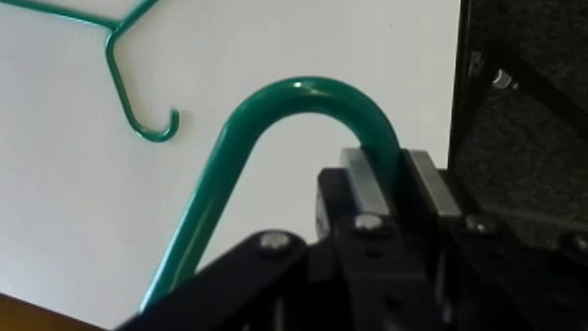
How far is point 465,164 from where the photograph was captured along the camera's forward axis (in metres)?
1.341

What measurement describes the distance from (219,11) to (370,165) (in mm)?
394

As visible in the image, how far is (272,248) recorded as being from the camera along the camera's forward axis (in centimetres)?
12.2

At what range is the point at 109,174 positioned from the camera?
0.664 metres

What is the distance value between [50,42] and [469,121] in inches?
29.08

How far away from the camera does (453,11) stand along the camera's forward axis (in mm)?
452

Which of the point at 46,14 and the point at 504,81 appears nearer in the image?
the point at 46,14

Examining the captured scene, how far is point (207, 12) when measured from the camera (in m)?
0.535

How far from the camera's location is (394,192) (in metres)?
0.168

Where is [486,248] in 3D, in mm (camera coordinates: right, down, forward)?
(35, 15, 122)

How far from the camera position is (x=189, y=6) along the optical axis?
21.26 inches

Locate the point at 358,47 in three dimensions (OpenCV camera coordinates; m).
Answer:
(0.048, -0.089, 0.492)

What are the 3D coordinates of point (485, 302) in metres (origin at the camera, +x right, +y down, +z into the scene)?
(0.031, 0.022, 0.112)

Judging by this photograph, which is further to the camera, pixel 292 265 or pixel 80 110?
pixel 80 110

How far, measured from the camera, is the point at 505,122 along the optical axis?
1.267m

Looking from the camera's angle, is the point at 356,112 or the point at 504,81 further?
the point at 504,81

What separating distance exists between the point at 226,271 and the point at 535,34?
1163 millimetres

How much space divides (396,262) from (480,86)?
1054mm

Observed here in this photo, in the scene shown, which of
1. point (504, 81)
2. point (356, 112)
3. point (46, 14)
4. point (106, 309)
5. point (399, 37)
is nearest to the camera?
point (356, 112)

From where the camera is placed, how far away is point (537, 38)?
1165 millimetres

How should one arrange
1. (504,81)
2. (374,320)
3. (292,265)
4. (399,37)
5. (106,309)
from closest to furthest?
(374,320) < (292,265) < (399,37) < (106,309) < (504,81)

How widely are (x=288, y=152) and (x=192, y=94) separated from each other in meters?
0.102

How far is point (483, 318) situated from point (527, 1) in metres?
1.140
